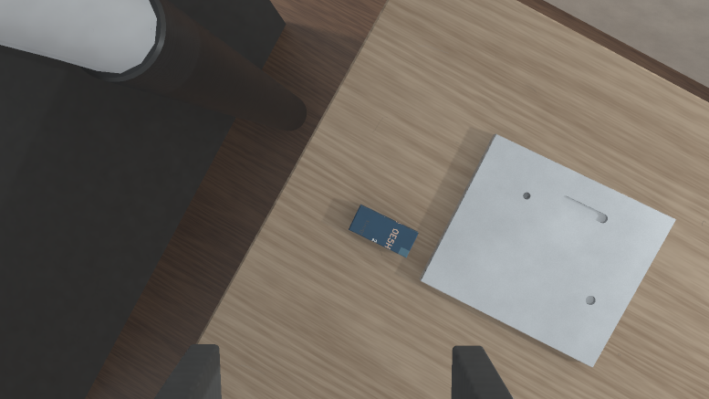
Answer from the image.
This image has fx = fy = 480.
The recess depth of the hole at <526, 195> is 7 mm.
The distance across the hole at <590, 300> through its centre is 7 mm.
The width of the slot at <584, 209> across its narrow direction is 7 mm.
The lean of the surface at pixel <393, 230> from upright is 90°.
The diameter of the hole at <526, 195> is 6 mm.
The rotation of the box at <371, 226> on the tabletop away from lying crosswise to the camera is 26°.
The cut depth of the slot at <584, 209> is 3 mm.
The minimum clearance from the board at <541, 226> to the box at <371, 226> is 18 mm.
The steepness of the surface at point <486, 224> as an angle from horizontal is 0°.
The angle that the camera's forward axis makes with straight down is 6°.
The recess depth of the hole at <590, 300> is 3 mm.
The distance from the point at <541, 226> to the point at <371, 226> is 134 mm.
